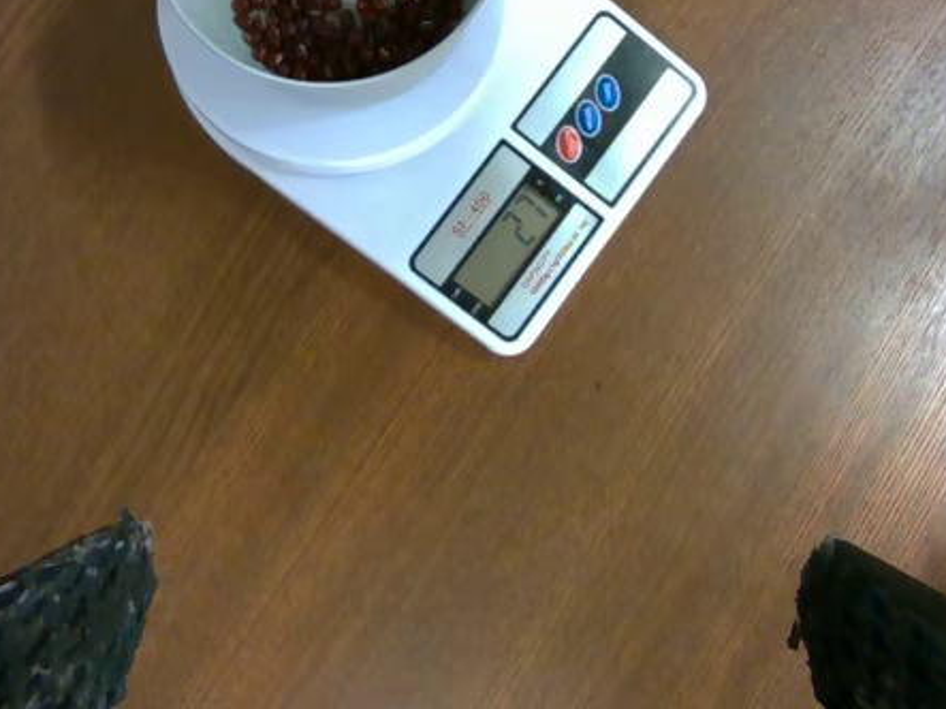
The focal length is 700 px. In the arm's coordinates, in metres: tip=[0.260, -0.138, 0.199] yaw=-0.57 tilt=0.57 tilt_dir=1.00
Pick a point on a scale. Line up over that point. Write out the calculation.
Scale: pixel (479, 176)
Spot straight below the gripper: (484, 458)
Gap right in the picture ≈ -0.004 m
Gap up in the picture ≈ 0.119 m
Picture right, in the arm's axes = (cos(yaw), sin(yaw)) = (cos(-0.57), sin(-0.57)) = (0.842, -0.540)
Picture up, in the arm's axes = (-sin(yaw), cos(yaw)) = (0.540, 0.842)
Move = gap right × picture right + gap up × picture up = -0.004 × (0.842, -0.540) + 0.119 × (0.540, 0.842) = (0.061, 0.102) m
Goal = tip + move = (0.260, -0.138) + (0.061, 0.102) = (0.321, -0.036) m
Distance to move = √(0.061² + 0.102²) = 0.119 m
Lined up before the move (within 0.02 m)? 0.119 ≥ 0.02, so no
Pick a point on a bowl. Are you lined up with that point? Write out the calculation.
Bowl: pixel (203, 1)
Spot straight below the gripper: (484, 458)
Gap right in the picture ≈ -0.107 m
Gap up in the picture ≈ 0.170 m
Picture right, in the arm's axes = (cos(yaw), sin(yaw)) = (cos(-0.57), sin(-0.57)) = (0.842, -0.540)
Picture up, in the arm's axes = (-sin(yaw), cos(yaw)) = (0.540, 0.842)
Move = gap right × picture right + gap up × picture up = -0.107 × (0.842, -0.540) + 0.170 × (0.540, 0.842) = (0.002, 0.201) m
Goal = tip + move = (0.260, -0.138) + (0.002, 0.201) = (0.262, 0.063) m
Distance to move = √(0.002² + 0.201²) = 0.201 m
Lined up (within 0.02 m)? 0.201 ≥ 0.02, so no
